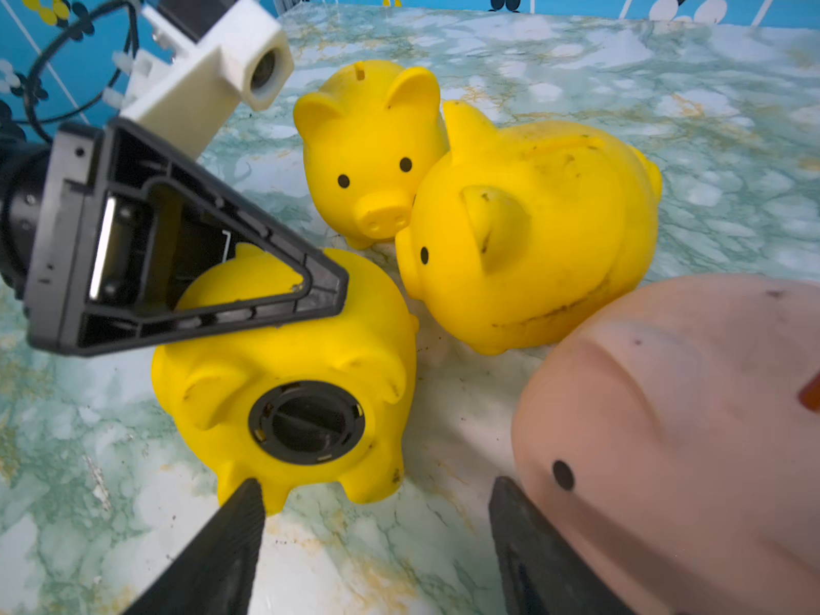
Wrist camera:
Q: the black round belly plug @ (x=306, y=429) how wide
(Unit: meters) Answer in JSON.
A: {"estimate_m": 0.042}
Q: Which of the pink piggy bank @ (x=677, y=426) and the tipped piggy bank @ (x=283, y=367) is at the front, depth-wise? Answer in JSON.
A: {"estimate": "pink piggy bank"}
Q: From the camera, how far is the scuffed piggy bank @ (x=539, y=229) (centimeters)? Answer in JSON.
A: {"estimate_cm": 13.5}
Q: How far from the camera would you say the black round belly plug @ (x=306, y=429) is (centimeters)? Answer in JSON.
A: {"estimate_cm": 13.1}
